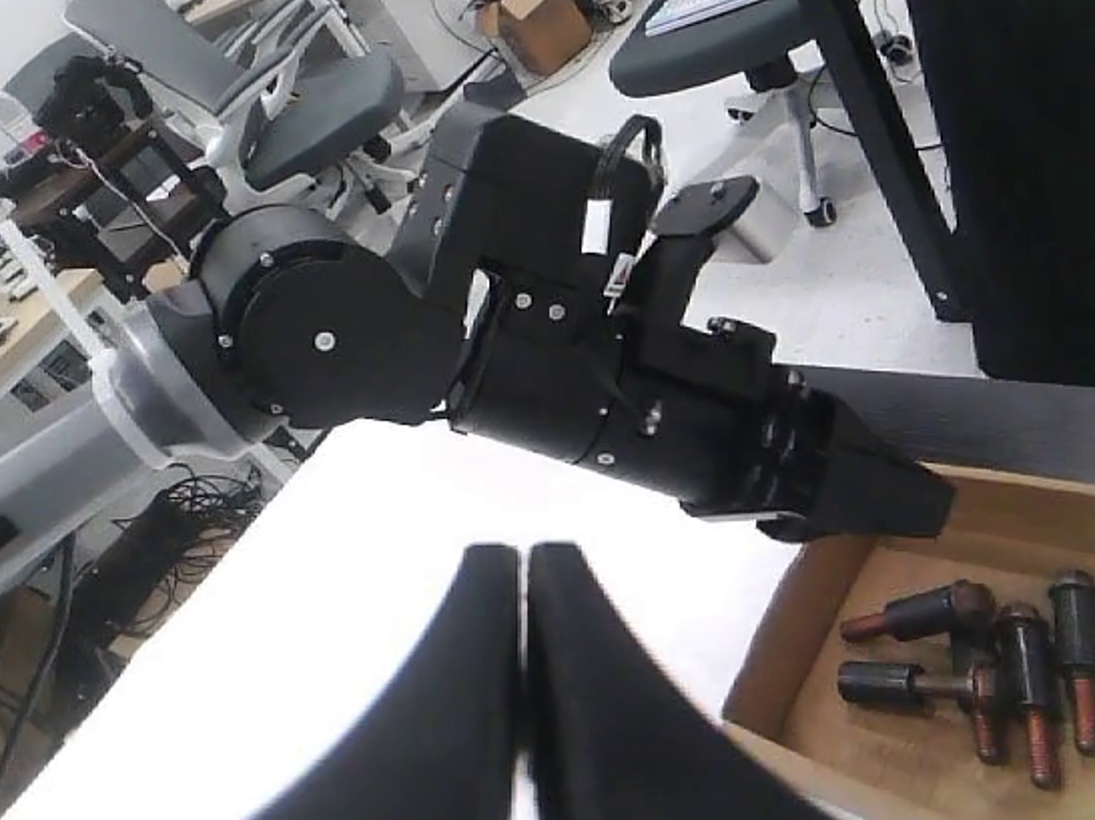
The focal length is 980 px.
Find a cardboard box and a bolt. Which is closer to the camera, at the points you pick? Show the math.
Cardboard box: at (538, 19), depth ≈ 333.5 cm
Bolt: at (1075, 596), depth ≈ 40.6 cm
Compare the depths: 40.6 < 333.5
Answer: bolt
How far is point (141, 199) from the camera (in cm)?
212.9
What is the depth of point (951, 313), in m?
1.560
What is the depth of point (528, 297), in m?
0.329
